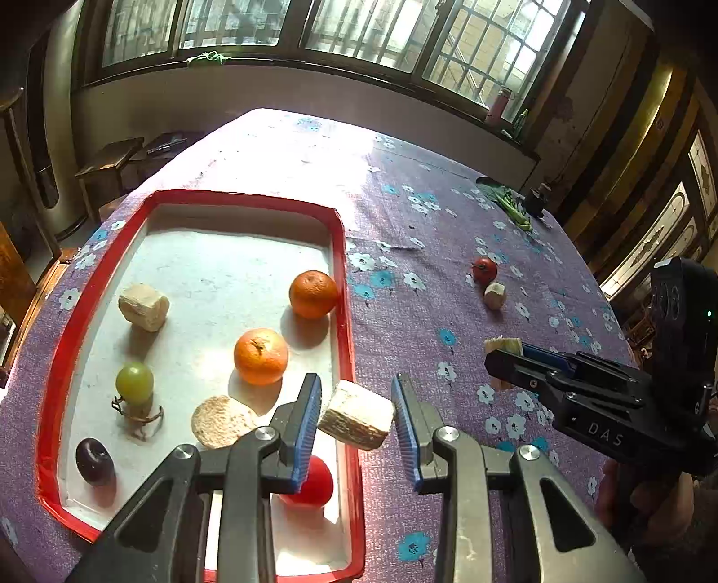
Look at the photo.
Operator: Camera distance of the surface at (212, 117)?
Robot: about 0.99 m
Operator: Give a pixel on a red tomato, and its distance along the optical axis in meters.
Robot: (314, 483), 0.11 m
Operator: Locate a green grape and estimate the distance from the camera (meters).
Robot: (135, 384), 0.11 m
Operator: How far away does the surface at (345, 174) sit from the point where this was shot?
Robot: about 0.40 m
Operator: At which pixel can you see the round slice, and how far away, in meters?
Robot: (222, 422), 0.12 m
